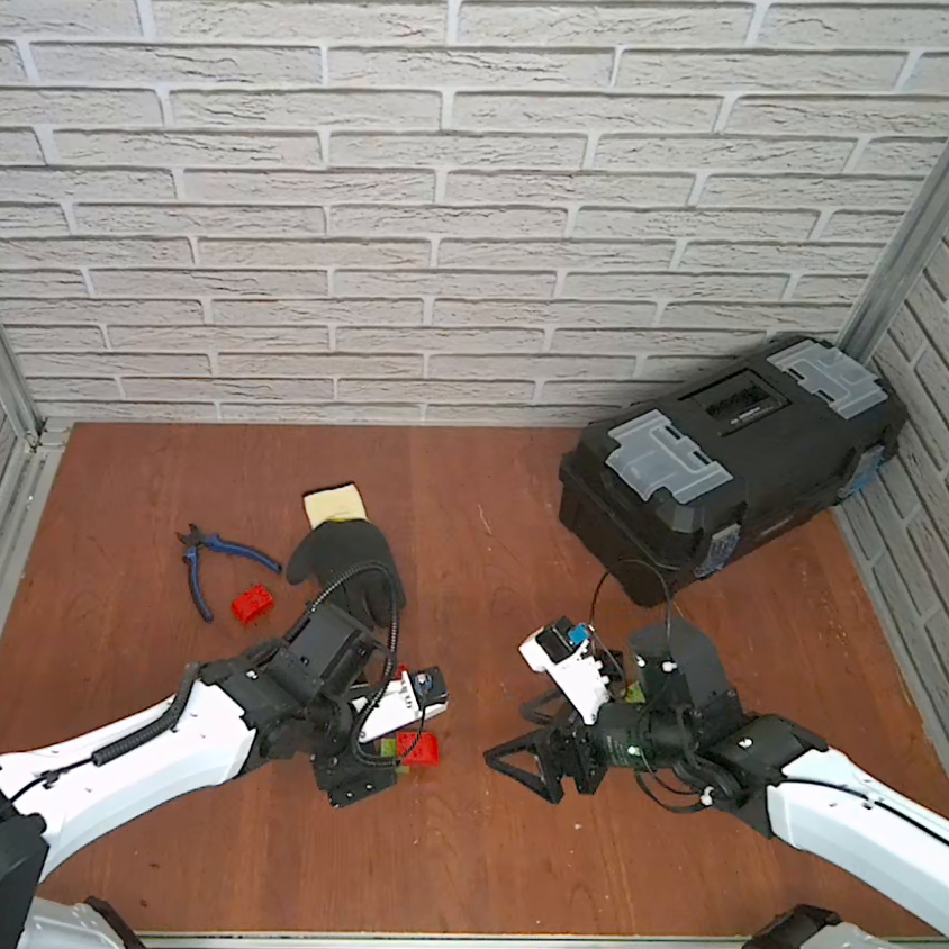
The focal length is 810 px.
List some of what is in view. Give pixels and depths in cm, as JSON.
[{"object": "blue handled pliers", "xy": [195, 542], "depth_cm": 107.5}, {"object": "black plastic toolbox", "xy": [669, 488], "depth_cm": 92.5}, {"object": "red curved lego brick", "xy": [255, 602], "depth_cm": 101.4}]
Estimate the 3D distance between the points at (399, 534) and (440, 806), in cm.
36.9
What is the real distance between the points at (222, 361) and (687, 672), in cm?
79.7
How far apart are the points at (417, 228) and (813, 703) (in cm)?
74.6
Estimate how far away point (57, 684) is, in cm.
97.1
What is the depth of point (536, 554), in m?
1.094
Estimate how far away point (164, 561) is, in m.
1.078
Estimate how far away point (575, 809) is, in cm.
87.9
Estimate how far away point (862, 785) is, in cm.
55.9
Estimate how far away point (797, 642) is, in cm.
100.6
